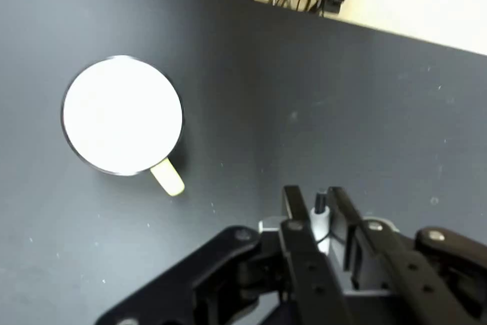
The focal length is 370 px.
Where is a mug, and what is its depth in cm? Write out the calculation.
Pixel: (122, 116)
Endpoints: (64, 95), (180, 136)
Apparent size = √((180 − 64)² + (136 − 95)²) = 123 px
Real size ≈ 9.5 cm
Distance = focal length × real size / apparent size = 370 × 9.5 / 123 = 28.6 cm
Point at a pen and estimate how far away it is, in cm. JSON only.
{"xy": [320, 222], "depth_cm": 15.9}
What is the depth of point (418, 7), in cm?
135.2
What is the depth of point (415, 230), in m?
0.454
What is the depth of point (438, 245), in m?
0.115
